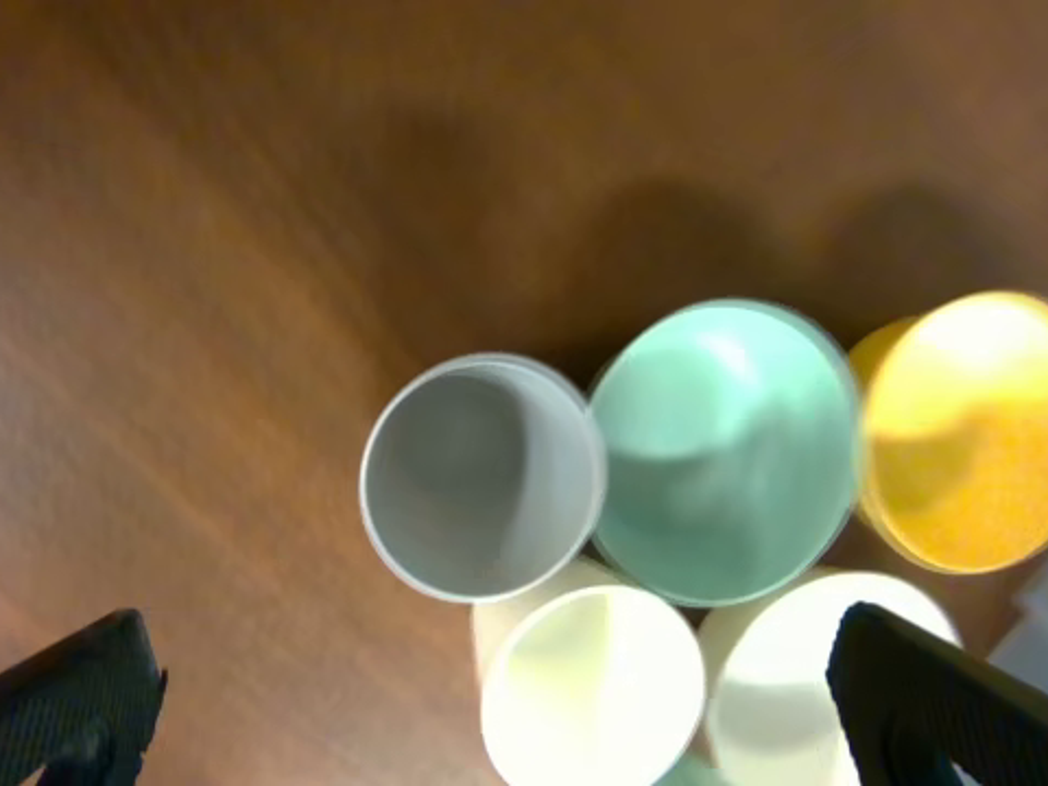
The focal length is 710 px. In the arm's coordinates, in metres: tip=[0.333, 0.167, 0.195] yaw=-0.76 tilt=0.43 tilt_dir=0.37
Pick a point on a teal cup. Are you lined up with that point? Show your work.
Teal cup: pixel (725, 396)
Going straight down, the gripper lands at: (406, 443)
Gap right in the image ~ 0.143 m
Gap up in the image ~ 0.018 m
Image right, in the arm's axes = (cos(yaw), sin(yaw)) = (cos(-0.76), sin(-0.76)) = (0.725, -0.689)
Image up, in the arm's axes = (-sin(yaw), cos(yaw)) = (0.689, 0.725)
Move = gap right * image right + gap up * image up = 0.143 * (0.725, -0.689) + 0.018 * (0.689, 0.725) = (0.116, -0.085) m
New position = tip + move = (0.333, 0.167) + (0.116, -0.085) = (0.449, 0.082) m
Length of the move = sqrt(0.116**2 + (-0.085)**2) = 0.144 m
Lined up (within 0.02 m)? 0.144 >= 0.02, so no
